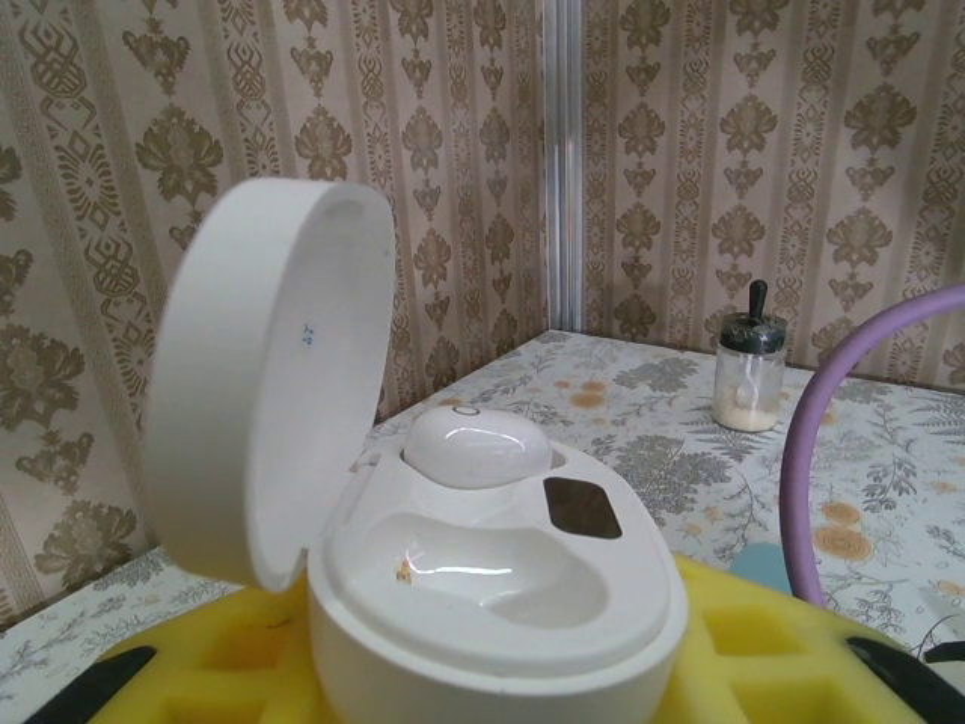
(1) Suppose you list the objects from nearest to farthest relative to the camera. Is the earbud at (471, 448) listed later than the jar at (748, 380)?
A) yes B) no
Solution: B) no
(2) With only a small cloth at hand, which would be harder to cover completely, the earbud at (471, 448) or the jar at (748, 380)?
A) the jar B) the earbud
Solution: A) the jar
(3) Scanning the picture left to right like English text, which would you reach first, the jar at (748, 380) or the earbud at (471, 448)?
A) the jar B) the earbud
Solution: B) the earbud
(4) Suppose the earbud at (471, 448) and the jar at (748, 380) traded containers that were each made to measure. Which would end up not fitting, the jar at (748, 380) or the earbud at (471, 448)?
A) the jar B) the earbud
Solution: A) the jar
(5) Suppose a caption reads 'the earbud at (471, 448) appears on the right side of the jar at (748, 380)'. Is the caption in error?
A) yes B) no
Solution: A) yes
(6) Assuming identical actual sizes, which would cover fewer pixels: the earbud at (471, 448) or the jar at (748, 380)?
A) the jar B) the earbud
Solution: A) the jar
